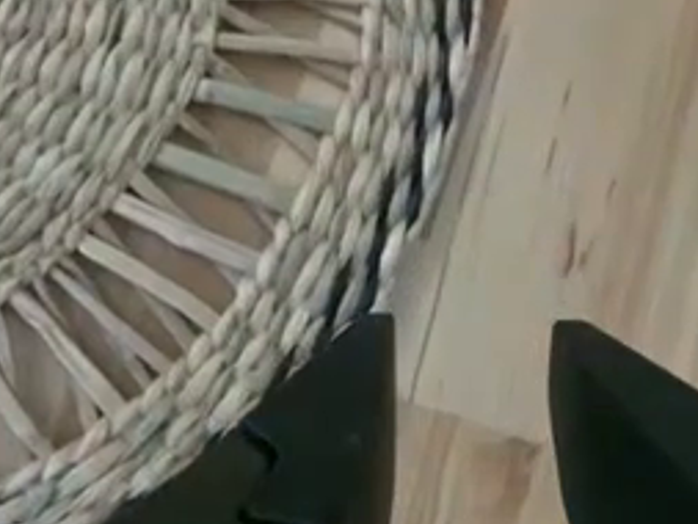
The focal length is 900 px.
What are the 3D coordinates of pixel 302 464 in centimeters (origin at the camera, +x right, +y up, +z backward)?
(-0.3, -1.5, -6.9)

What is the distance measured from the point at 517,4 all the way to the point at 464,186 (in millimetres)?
53

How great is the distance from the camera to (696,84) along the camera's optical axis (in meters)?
0.240

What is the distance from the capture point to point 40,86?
215mm

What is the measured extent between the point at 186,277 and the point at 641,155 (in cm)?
12.3

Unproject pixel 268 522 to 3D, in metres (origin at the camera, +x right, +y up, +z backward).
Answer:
(-0.005, -0.017, -0.061)

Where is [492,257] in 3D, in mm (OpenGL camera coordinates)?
(37, 1, -228)

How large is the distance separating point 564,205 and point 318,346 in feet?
0.243

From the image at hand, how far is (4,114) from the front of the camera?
21.3cm

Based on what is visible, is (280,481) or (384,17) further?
(384,17)

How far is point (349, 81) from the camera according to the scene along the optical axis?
0.225m

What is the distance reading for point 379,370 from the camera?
8.9 centimetres

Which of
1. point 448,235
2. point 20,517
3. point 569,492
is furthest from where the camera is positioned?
point 448,235

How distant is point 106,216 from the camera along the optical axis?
21.5 centimetres

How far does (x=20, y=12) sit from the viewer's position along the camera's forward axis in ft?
0.707

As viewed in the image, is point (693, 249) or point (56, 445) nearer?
point (56, 445)

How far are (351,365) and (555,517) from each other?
152 mm

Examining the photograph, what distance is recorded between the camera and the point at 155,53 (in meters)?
0.219

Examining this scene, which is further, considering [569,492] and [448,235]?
[448,235]

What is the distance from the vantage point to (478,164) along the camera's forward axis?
23.0cm

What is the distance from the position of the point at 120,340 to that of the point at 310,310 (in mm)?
44

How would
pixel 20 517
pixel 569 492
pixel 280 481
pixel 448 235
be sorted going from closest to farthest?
pixel 280 481 < pixel 569 492 < pixel 20 517 < pixel 448 235

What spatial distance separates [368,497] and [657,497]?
2.4 centimetres
